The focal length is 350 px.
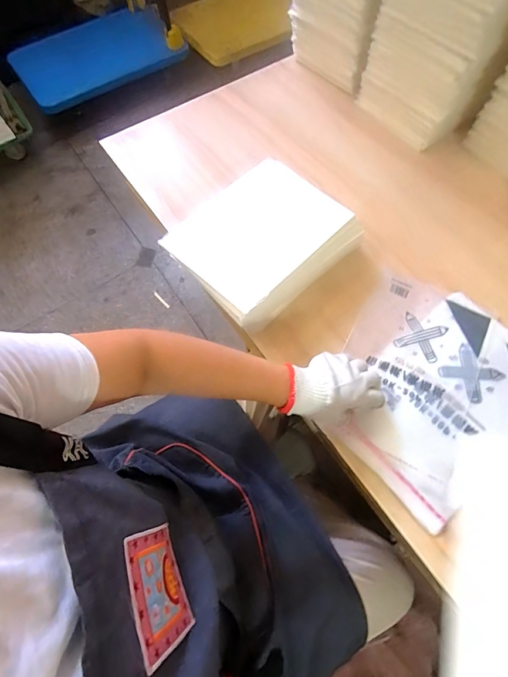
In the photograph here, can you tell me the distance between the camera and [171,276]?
5.240ft

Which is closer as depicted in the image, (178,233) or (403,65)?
(178,233)

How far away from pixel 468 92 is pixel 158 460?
0.820 metres

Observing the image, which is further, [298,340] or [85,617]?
[298,340]

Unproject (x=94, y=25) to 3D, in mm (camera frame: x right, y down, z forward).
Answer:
(-899, -1767, 2003)

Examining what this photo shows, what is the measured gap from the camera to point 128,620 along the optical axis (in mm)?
230

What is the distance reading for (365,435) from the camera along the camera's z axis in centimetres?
51.1

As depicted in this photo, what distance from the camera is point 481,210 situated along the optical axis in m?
0.693

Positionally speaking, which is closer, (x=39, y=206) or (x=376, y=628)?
(x=376, y=628)

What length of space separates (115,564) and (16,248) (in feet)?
6.065

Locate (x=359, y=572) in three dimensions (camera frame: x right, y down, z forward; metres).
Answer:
(0.163, 0.360, 0.545)

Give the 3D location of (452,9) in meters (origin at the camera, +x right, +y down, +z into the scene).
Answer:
(0.297, -0.491, 0.530)

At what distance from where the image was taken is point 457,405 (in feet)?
1.720

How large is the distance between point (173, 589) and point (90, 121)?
2239 millimetres

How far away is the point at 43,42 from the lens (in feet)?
5.859

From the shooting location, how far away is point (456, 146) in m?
0.727

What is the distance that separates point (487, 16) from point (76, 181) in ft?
6.299

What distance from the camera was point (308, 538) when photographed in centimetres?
55.1

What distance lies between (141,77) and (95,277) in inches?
50.81

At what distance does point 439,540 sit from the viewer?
1.454ft

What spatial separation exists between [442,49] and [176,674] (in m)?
0.862

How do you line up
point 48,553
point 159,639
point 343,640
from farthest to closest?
point 343,640 → point 159,639 → point 48,553

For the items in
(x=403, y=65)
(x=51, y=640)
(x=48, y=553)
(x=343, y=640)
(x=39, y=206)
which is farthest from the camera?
(x=39, y=206)
